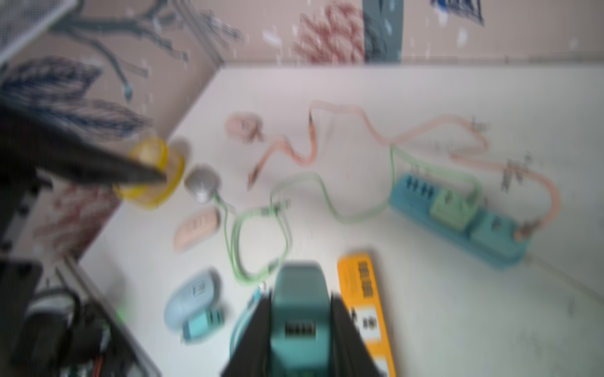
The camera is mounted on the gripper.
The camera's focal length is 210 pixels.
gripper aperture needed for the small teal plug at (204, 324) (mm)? 39 mm.
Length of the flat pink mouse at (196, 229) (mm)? 117 mm.
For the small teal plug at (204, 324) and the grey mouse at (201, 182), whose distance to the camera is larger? The grey mouse.
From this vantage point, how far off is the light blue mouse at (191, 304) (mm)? 360 mm.
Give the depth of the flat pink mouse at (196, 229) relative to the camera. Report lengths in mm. 443 mm.
